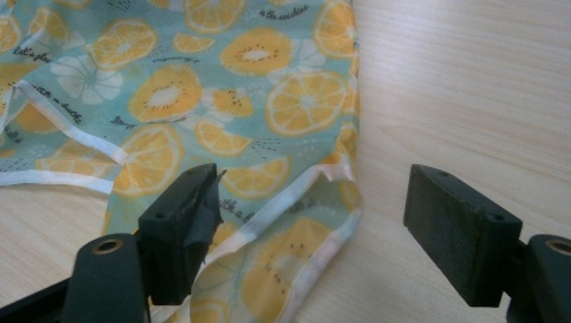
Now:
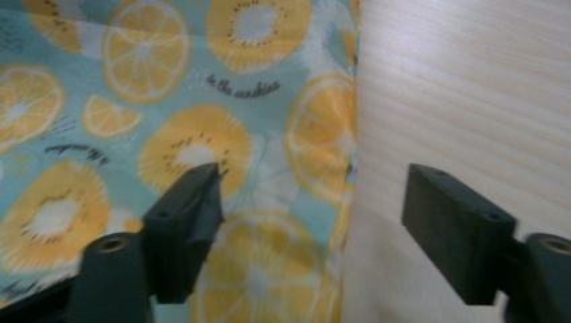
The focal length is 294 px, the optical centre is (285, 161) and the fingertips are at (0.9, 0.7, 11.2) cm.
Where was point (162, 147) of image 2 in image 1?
[233, 52]
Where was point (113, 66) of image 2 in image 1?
[192, 14]
